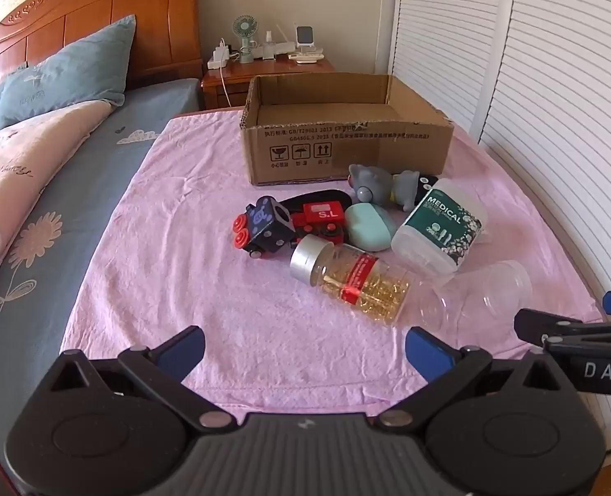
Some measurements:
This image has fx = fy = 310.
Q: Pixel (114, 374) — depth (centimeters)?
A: 7.6 cm
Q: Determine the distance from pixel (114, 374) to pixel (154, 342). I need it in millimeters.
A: 161 mm
